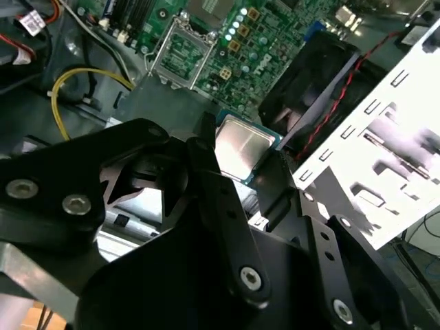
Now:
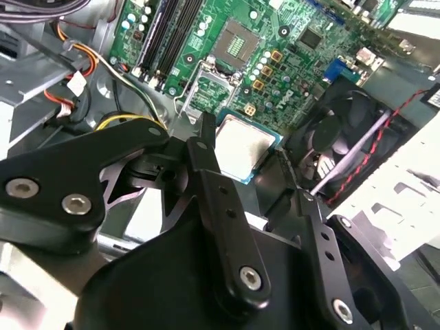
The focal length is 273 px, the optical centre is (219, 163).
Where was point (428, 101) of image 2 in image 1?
[401, 41]
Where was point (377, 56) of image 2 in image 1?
[356, 16]
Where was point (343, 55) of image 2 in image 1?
[323, 17]
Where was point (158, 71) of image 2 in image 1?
[129, 26]
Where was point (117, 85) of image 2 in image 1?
[86, 41]
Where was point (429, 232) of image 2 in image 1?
[411, 219]
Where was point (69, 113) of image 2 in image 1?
[28, 61]
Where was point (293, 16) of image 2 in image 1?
out of view
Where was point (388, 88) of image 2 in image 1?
[365, 43]
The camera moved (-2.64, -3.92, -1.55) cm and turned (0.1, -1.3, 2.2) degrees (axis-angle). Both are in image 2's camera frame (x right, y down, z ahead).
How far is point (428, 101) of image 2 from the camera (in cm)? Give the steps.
Same point in image 1: (401, 41)
Lens distortion: small
With the camera's turn undone = (401, 41) rotated by (-0.1, 1.3, -2.2) degrees = (405, 33)
Parallax in y = 33 - 101 = -68 px
Pixels from centre = 33 - 163 = -130 px
Depth = (focal length * move down - pixels from centre * move ahead) / parallax = (273 * (-3.92) - (-130) * (-1.55)) / (-68) = (-1070.16 - 201.5) / (-68) = -1271.66 / (-68) = 18.7 cm
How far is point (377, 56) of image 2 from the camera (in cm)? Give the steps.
Same point in image 1: (356, 16)
Lens distortion: small
With the camera's turn undone = (356, 16) rotated by (-0.1, 1.3, -2.2) degrees = (358, 10)
Parallax in y = 10 - 56 = -46 px
Pixels from centre = 10 - 163 = -153 px
Depth = (focal length * move down - pixels from centre * move ahead) / parallax = (273 * (-3.92) - (-153) * (-1.55)) / (-46) = (-1070.16 - 237.15) / (-46) = -1307.31 / (-46) = 28.4 cm
